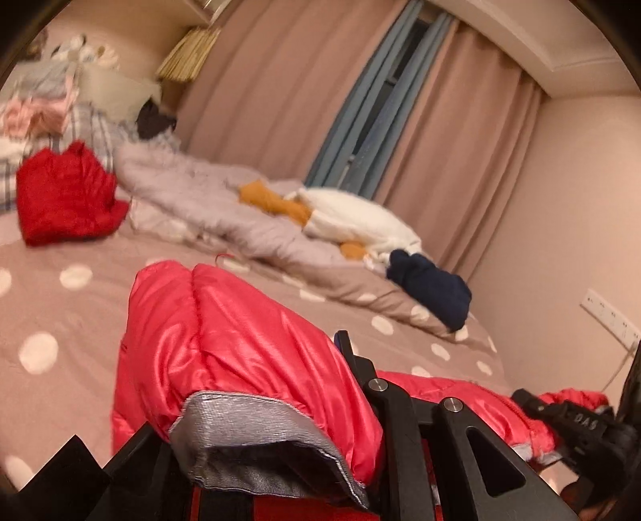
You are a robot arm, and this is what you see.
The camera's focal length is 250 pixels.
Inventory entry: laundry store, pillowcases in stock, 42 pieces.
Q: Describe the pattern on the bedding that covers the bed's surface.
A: It has pale polka dots scattered over a pinkish-beige background.
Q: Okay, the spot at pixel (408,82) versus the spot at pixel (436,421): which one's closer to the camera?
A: the spot at pixel (436,421)
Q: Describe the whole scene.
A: A gripper holds a shiny puffy red garment in front of a bed covered with bedding and clothes. Behind the bed, curtains hang across the wall, and a power strip or socket panel is mounted on the plain wall to the right.
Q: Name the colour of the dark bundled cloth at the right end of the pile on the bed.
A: Navy blue
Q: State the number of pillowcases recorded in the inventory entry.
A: 42 pieces
